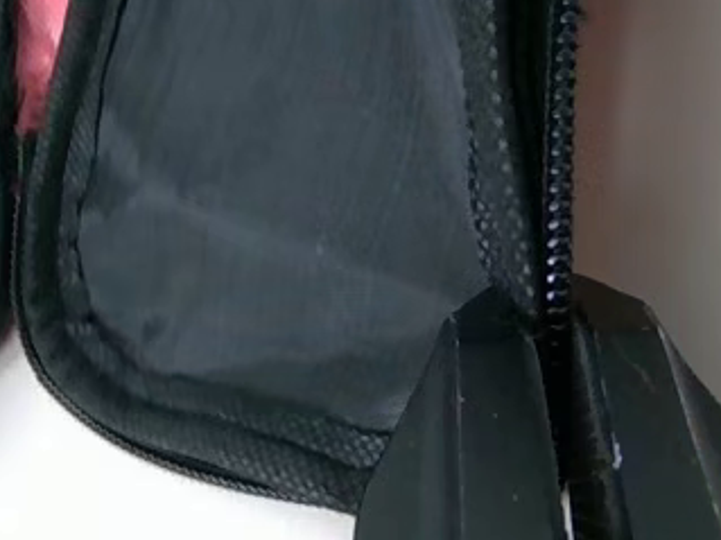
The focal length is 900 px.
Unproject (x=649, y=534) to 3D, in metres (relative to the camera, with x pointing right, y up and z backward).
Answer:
(0.020, -0.019, -0.061)

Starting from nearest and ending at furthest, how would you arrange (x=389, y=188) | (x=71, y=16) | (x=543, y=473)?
(x=543, y=473), (x=389, y=188), (x=71, y=16)

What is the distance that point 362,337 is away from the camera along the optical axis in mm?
120

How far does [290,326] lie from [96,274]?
57mm

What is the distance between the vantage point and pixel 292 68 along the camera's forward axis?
0.14m

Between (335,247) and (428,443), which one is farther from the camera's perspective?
(335,247)

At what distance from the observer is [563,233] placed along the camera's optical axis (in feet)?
0.26

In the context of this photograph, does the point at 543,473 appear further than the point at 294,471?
No

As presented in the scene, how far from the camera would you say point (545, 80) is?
0.08 meters

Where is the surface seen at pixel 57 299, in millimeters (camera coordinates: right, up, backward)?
(-59, -6, -179)

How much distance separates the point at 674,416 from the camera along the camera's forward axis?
0.07 metres

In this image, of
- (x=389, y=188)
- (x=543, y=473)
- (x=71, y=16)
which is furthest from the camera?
(x=71, y=16)

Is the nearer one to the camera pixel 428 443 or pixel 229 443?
pixel 428 443

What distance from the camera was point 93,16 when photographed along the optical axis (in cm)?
17.8

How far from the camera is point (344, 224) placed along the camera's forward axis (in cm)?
12.6

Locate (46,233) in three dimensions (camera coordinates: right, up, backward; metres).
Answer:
(-0.062, 0.007, -0.181)

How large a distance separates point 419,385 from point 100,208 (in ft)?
0.38

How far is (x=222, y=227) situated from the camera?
0.15m

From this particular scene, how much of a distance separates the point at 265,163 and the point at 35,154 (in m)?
0.06

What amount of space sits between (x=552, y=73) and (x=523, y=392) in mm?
30

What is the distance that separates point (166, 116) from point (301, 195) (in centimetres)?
4.3

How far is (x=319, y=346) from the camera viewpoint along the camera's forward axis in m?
0.13

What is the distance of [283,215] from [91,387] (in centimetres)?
5.2
